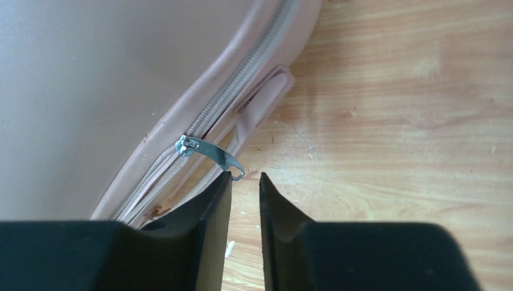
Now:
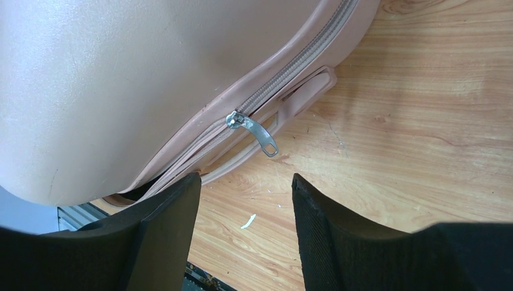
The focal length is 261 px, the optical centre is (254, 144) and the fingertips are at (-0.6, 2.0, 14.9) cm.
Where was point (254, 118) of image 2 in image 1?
[209, 139]
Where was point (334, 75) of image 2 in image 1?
[291, 75]
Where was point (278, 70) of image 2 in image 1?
[226, 78]
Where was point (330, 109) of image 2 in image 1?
[292, 112]
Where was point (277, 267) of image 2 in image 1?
out of view
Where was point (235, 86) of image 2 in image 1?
[178, 106]
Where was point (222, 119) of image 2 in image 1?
[170, 147]
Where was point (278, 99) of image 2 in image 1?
[234, 111]
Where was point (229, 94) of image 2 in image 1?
[172, 116]
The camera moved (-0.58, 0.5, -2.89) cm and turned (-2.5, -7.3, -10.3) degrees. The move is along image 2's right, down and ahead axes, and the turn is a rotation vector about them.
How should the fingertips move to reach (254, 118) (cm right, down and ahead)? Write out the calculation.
Match in image 1: (209, 139)
Lens distortion: small
Corrected for the turn = (209, 139) rotated by (2.5, 7.3, 10.3) degrees = (245, 123)
Disparity in x = 245 - 254 = -9 px, too small to triangulate
Depth ~ 17.8 cm
Right of the camera = (x - centre x) * depth / focal length = (254 - 254) * 17.8 / 261 = 0.0 cm
Down from the camera = (y - centre y) * depth / focal length = (118 - 144) * 17.8 / 261 = -1.8 cm
Offset = (right, down, depth) - fingertips = (0.0, -1.8, 17.8) - (-0.6, 2.0, 14.9) = (0.6, -3.8, 2.9) cm
Would closing now pinch that exact spot? no
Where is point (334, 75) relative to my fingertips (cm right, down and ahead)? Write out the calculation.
Match in image 1: (291, 75)
Lens distortion: small
Corrected for the turn = (291, 75) rotated by (2.5, 7.3, 10.3) degrees = (340, 72)
Disparity in x = 340 - 334 = 6 px, too small to triangulate
Depth ~ 19.5 cm
Right of the camera = (x - centre x) * depth / focal length = (334 - 254) * 19.5 / 261 = 6.0 cm
Down from the camera = (y - centre y) * depth / focal length = (75 - 144) * 19.5 / 261 = -5.2 cm
Offset = (right, down, depth) - fingertips = (6.0, -5.2, 19.5) - (-0.6, 2.0, 14.9) = (6.6, -7.2, 4.6) cm
Would closing now pinch that exact spot? no
